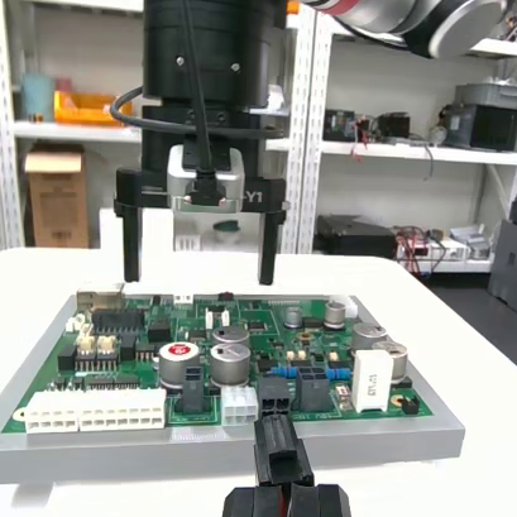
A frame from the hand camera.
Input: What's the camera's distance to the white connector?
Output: 20cm.
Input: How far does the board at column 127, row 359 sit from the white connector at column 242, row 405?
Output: 8cm.
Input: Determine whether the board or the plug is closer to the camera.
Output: The plug.
